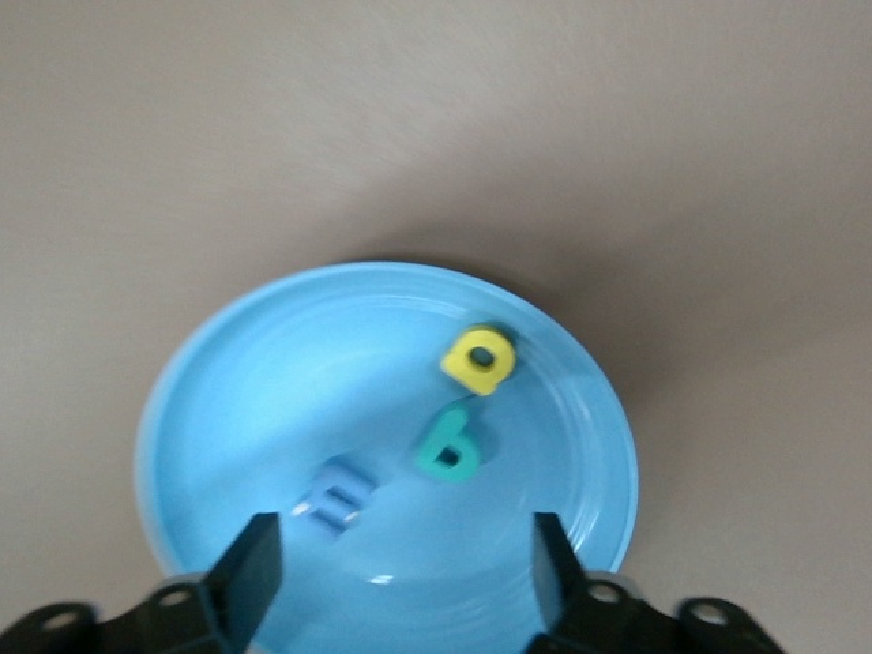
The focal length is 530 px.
sideways alignment to the blue plate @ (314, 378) (centimeters):
4.0 left
vertical gripper jog to the blue plate in wrist frame (centimeters):
4.0 up
